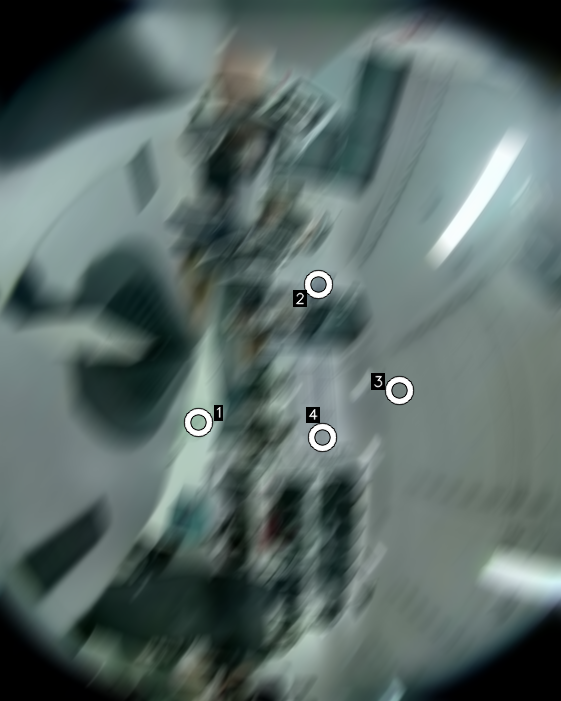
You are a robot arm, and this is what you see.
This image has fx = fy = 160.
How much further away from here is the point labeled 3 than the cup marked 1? Looks like 1.41 m.
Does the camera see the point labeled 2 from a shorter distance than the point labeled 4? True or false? True
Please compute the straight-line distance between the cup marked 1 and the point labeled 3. My estimate is 2.42 m.
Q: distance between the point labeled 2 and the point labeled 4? ~4.91 m
